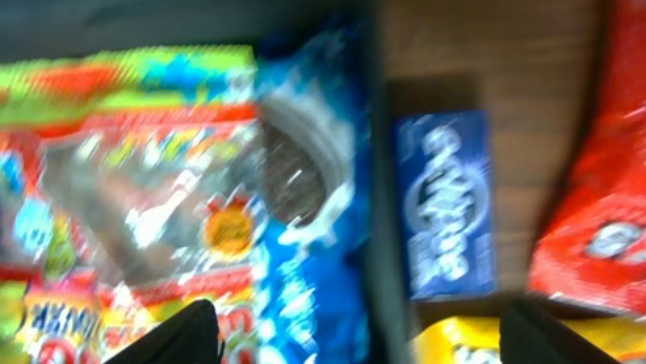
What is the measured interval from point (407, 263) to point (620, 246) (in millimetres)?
86

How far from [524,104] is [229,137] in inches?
5.05

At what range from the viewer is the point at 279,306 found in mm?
150

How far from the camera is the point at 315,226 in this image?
14.4 centimetres

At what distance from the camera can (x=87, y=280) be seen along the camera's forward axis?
205 millimetres

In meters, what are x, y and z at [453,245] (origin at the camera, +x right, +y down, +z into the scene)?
(0.055, 0.026, 0.174)

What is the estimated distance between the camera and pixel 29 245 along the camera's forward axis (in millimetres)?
208

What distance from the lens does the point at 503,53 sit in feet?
0.577

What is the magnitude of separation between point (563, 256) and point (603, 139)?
0.051 metres

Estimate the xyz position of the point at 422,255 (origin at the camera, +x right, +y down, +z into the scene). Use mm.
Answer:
(42, 31, 177)

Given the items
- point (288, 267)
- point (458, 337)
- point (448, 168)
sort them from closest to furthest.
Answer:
1. point (288, 267)
2. point (448, 168)
3. point (458, 337)

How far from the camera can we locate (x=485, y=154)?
0.556 ft

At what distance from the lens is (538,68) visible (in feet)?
0.574

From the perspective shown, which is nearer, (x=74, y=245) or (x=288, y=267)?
(x=288, y=267)

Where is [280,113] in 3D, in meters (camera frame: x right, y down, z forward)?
(-0.013, -0.022, 0.138)

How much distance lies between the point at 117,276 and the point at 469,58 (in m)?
0.186

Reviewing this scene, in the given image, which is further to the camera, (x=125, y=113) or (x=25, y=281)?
(x=25, y=281)

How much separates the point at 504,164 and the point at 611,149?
42 mm

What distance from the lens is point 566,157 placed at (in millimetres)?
180

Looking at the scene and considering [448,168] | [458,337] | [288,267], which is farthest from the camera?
[458,337]

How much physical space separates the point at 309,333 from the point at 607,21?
17.3cm

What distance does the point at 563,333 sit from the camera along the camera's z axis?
0.071m
